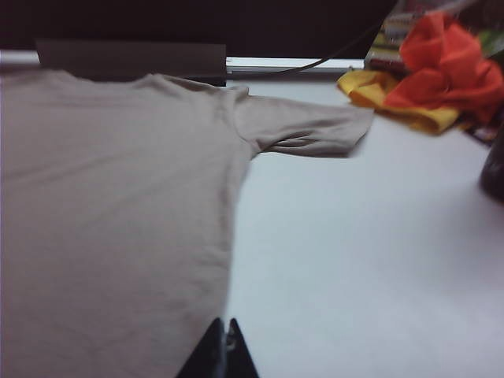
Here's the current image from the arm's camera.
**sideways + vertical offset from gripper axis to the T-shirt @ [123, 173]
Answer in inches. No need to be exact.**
6 inches left; 5 inches down

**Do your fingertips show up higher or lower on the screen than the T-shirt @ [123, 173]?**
lower

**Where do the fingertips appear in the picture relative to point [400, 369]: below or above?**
above

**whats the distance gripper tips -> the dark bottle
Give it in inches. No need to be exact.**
15 inches

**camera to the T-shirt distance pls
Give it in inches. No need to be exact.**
16 inches

